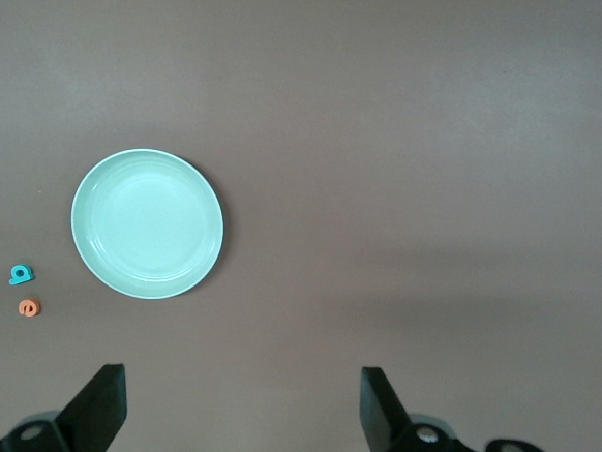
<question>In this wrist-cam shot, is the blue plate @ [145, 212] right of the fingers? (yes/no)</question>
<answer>no</answer>
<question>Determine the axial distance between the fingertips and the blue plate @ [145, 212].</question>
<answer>38.2 centimeters</answer>
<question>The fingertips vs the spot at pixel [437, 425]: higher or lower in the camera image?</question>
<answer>higher</answer>
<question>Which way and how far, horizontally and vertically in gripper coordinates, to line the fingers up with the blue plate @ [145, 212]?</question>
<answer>left: 15.8 centimeters, up: 4.0 centimeters</answer>
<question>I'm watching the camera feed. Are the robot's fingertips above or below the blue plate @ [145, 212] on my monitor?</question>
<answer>below</answer>
